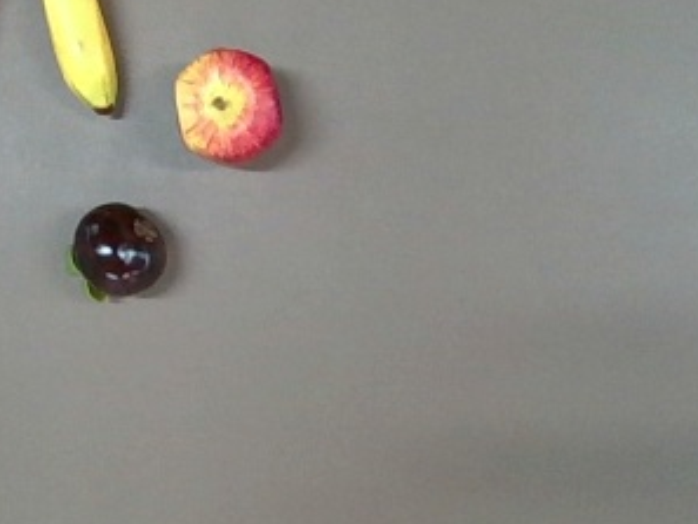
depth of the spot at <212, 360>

approximately 621mm

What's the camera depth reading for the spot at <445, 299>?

approximately 621mm

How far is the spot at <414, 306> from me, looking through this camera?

approximately 621mm

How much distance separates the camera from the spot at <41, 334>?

approximately 619mm

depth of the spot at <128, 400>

approximately 622mm

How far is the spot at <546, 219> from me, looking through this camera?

approximately 618mm

